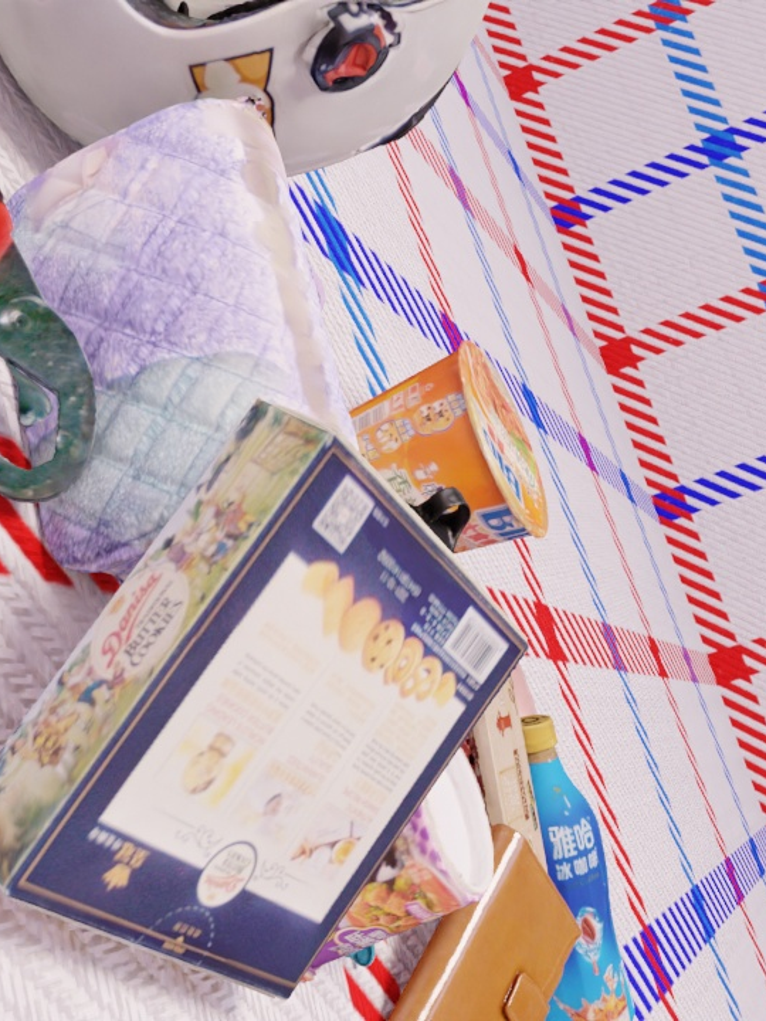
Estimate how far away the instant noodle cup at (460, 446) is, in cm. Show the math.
Edge pixels: (435, 362), (539, 538)
Real span ~ 14.7 cm
Apparent span = sqrt((539 - 435)**2 + (538 - 362)**2) = 204 px
Focal length ~ 1300 px
Depth = focal length * real span / apparent span = 1300 * 14.7 / 204 = 93.7 cm
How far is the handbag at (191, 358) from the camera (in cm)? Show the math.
Edge pixels: (35, 176), (130, 569)
Real span ~ 17.5 cm
Apparent span = sqrt((130 - 35)**2 + (569 - 176)**2) = 404 px
Depth = focal length * real span / apparent span = 1300 * 17.5 / 404 = 56.3 cm
